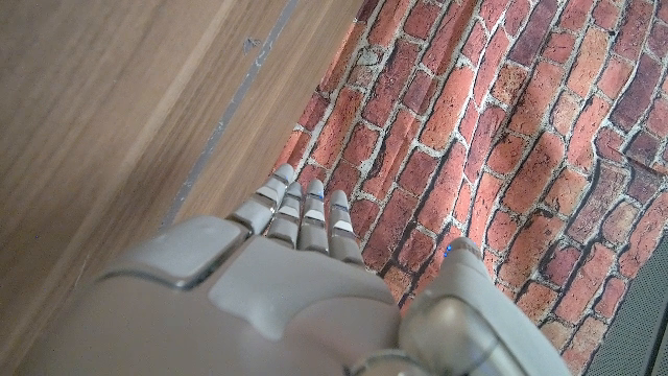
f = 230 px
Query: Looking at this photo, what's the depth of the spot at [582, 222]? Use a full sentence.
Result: The spot at [582, 222] is at a depth of 0.517 meters.
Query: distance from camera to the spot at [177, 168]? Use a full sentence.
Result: Measured from the camera, the spot at [177, 168] is 0.218 meters away.
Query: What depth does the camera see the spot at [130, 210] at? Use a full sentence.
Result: Along the camera's viewing axis, the spot at [130, 210] is 0.189 meters out.
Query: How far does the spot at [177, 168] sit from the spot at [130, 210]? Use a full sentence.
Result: Between the spot at [130, 210] and the spot at [177, 168], the distance is 0.049 meters.
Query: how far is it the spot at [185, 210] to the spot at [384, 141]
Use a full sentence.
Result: The spot at [185, 210] and the spot at [384, 141] sit about 0.395 meters from each other.
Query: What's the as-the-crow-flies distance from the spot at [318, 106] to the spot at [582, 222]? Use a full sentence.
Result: The real-world distance between the spot at [318, 106] and the spot at [582, 222] is approximately 0.644 meters.
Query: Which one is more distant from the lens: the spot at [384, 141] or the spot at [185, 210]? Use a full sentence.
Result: Of the pair the spot at [384, 141] and the spot at [185, 210], the one farther out is the spot at [384, 141].
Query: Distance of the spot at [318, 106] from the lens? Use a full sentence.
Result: The range from the camera to the spot at [318, 106] is 0.549 meters.
